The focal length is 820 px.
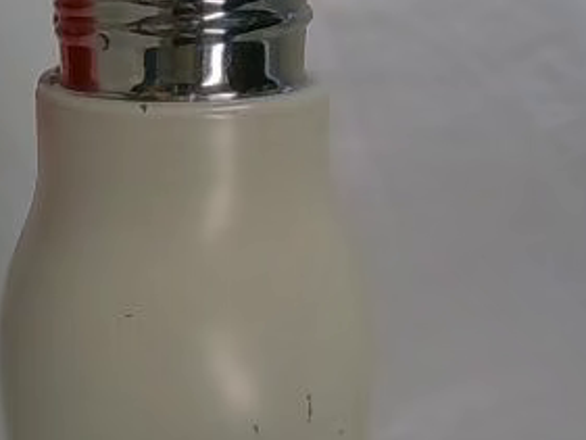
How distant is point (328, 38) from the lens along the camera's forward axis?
0.55m

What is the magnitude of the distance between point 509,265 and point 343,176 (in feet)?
0.36

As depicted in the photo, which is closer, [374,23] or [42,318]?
[42,318]

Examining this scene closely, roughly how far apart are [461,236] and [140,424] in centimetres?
40.7

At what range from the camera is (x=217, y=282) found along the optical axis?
0.12 metres

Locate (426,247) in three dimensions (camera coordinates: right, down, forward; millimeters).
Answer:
(77, 16, 510)

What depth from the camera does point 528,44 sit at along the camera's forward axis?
52.7 cm

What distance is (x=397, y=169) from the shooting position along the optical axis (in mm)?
522

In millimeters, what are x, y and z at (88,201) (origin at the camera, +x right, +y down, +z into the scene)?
(-30, -3, 118)

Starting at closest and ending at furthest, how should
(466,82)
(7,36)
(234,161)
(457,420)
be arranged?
(234,161), (7,36), (457,420), (466,82)

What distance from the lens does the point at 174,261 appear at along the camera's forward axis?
0.386 feet

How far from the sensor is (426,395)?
49.3 cm

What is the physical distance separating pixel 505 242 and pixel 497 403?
0.09 m

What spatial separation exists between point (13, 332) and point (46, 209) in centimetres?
2.1

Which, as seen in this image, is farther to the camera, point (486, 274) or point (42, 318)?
point (486, 274)

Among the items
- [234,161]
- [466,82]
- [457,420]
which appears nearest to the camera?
[234,161]

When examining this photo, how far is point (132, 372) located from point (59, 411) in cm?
1.5

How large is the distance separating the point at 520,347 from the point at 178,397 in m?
0.40

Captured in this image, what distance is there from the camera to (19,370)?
12.6cm

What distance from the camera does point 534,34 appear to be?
528 millimetres

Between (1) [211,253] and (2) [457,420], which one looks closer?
(1) [211,253]

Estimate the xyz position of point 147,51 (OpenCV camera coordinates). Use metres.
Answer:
(-0.021, -0.024, 0.115)

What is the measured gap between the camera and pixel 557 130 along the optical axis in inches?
20.26
